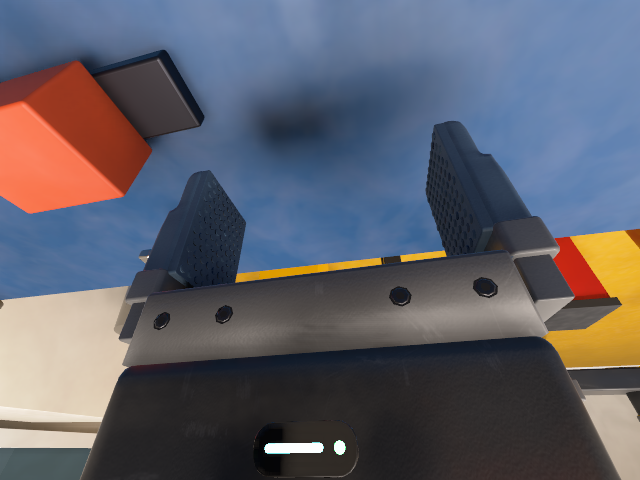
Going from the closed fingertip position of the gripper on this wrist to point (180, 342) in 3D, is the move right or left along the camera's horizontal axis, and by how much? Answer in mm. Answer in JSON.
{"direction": "left", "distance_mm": 36}

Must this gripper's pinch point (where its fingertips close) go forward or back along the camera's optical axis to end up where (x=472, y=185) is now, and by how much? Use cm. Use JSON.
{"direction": "back", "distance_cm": 4.4}

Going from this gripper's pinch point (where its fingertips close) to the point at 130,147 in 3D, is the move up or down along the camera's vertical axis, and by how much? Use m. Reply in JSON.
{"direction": "up", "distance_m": 0.028}

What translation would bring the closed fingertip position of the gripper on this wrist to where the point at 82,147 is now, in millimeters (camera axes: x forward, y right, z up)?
(8, -119, 19)

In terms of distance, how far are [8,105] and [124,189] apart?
0.176 feet

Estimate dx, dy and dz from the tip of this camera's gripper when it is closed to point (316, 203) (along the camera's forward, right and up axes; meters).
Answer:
(0.111, -0.005, 0.005)

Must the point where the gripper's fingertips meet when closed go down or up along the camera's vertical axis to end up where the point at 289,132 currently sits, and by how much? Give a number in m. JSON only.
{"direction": "up", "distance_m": 0.045}

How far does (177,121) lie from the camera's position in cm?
16.8

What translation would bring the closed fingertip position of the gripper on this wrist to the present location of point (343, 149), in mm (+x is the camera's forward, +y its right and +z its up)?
(68, 15, 37)

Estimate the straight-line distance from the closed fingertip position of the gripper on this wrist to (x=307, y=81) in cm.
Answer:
7.3

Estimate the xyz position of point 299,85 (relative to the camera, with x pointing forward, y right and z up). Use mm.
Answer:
(162, -12, 91)

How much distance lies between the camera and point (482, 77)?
15.8 centimetres

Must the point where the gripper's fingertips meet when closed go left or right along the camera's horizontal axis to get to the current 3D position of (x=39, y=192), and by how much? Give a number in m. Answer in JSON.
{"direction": "left", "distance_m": 0.159}

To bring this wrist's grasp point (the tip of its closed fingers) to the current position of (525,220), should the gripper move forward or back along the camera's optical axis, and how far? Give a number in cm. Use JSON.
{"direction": "back", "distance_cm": 5.7}

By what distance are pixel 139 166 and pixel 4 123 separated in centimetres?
5.6

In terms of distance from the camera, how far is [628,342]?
2975 mm

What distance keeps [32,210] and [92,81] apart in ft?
0.286

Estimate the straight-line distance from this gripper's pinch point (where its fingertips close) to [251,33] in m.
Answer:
0.088

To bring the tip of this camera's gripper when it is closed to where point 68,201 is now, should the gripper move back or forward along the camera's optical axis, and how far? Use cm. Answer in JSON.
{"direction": "forward", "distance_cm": 3.1}

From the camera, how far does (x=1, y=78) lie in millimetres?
161
